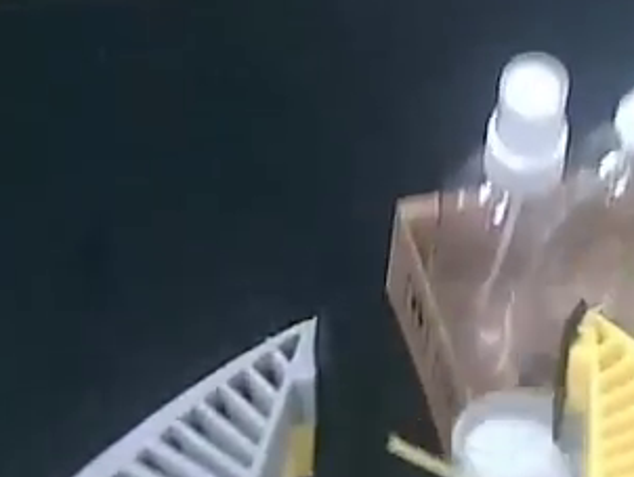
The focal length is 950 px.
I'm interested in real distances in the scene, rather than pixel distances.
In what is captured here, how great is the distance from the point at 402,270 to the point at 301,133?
0.090 metres

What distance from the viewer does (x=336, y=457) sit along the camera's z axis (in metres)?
0.331

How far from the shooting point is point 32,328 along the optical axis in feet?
1.164

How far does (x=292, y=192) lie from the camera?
39.0 centimetres

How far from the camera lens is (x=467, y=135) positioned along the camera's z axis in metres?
0.410

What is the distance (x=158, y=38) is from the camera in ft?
1.426

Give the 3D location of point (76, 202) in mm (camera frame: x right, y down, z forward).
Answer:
(-93, -14, 386)

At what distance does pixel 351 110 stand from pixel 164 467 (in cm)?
32.8

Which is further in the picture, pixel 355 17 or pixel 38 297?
pixel 355 17

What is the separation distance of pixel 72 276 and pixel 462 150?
0.540 ft

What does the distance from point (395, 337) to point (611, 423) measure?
0.256 metres

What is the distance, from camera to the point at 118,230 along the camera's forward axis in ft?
1.243

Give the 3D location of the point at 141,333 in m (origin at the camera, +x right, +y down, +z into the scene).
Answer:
(-0.062, 0.033, 0.354)

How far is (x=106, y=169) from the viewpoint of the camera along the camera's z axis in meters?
0.395

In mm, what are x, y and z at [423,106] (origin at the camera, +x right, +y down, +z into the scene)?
(47, -58, 417)

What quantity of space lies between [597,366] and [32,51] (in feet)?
1.214

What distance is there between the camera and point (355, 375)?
34.7 centimetres

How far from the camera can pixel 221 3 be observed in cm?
44.6

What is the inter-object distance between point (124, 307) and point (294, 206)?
0.248 feet

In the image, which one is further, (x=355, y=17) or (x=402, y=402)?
(x=355, y=17)
